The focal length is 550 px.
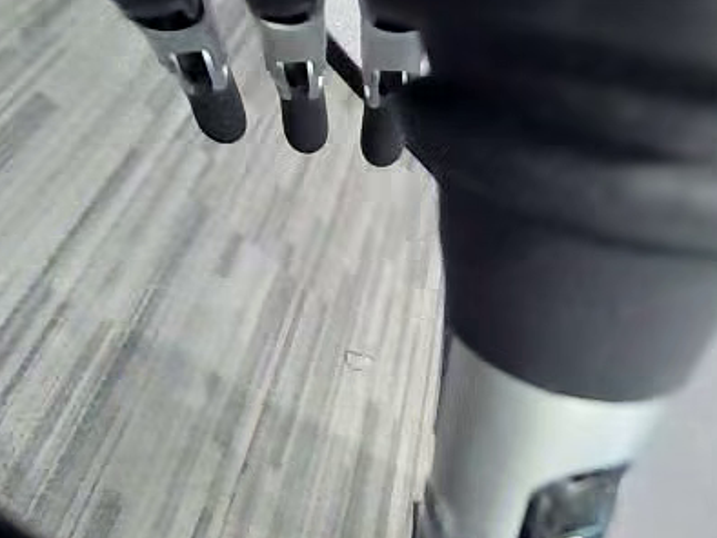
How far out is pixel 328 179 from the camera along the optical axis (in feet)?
3.446

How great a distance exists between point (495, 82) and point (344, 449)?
88.1 centimetres

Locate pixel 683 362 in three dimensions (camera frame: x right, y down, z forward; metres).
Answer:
(0.036, 0.010, 0.061)

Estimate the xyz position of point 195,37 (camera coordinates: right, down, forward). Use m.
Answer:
(-0.034, -0.049, 0.116)

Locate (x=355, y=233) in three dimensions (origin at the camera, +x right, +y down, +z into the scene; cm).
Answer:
(-0.5, -6.8, 105.9)

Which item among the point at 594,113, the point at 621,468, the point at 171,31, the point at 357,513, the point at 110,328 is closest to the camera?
the point at 594,113

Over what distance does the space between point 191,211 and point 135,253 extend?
11.4cm

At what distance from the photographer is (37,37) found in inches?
28.75

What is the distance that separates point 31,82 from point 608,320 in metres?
0.819

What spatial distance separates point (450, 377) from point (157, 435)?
675mm

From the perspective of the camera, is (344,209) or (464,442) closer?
(464,442)

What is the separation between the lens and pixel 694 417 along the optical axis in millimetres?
812

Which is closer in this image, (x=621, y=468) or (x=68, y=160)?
(x=621, y=468)

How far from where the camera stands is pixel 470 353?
0.227 feet

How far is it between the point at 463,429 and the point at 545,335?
2.2 cm

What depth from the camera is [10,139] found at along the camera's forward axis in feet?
2.182

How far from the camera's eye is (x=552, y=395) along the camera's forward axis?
65 millimetres

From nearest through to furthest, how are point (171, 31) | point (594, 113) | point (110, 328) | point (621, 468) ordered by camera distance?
point (594, 113) → point (621, 468) → point (171, 31) → point (110, 328)

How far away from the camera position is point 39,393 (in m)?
0.602

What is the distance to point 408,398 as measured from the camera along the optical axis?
1017mm

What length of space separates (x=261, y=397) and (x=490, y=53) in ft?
2.592

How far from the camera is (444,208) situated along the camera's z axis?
0.060m

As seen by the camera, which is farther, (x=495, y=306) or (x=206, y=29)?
(x=206, y=29)
